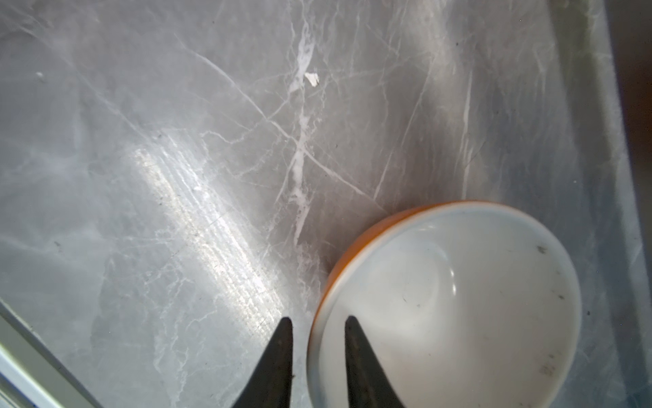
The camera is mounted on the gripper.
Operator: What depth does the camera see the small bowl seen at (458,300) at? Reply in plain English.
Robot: Close to 13.5cm.
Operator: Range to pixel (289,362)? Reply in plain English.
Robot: Somewhere near 8.0cm.
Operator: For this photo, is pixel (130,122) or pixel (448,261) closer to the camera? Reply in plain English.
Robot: The nearer one is pixel (130,122).
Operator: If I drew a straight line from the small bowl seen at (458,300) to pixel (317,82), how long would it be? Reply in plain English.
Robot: ~14.2cm
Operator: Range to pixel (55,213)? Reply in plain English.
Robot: The depth is 11.6cm.
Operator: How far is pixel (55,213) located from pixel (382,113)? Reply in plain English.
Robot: About 17.8cm.
